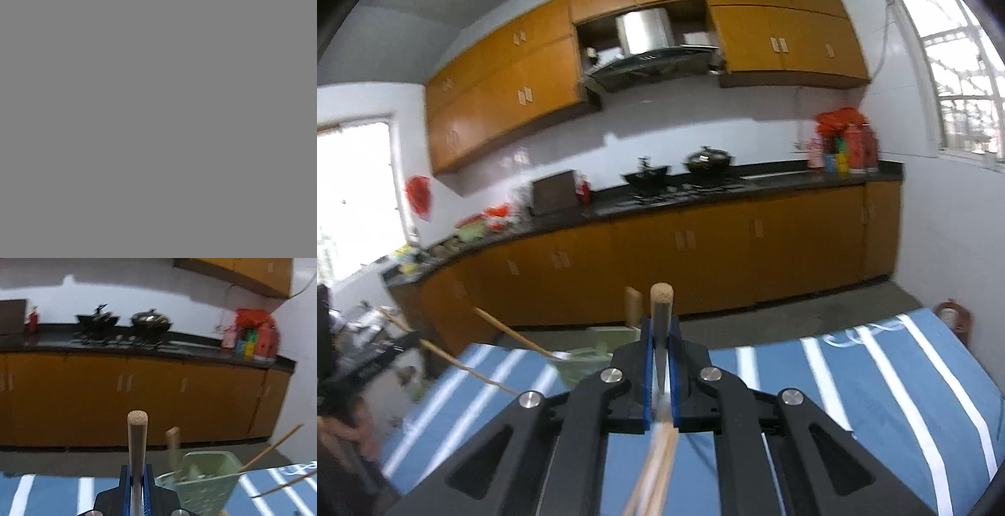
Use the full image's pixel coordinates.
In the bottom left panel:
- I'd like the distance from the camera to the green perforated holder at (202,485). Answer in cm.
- Looks like 30.0 centimeters.
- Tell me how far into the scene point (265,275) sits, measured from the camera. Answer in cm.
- Roughly 171.6 centimeters.
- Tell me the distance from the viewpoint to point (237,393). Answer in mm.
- 1745 millimeters.
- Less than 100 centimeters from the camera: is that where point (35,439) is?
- No.
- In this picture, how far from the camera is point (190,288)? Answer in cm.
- 193.4 centimeters from the camera.
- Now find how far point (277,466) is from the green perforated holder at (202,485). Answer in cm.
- Close to 181.9 centimeters.
